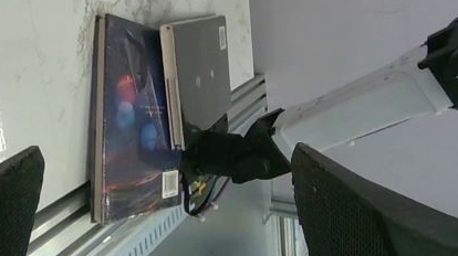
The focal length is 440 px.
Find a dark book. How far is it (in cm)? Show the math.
Pixel: (134, 156)
Opposite edges: (136, 23), (136, 215)
Span in pixels = 215 - 23 = 192 px
Physical span ≈ 21.3 cm
Distance = focal length × physical span / span in pixels = 440 × 21.3 / 192 = 48.8 cm
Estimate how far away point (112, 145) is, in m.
0.45
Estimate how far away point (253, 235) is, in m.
0.87
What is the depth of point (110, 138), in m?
0.45
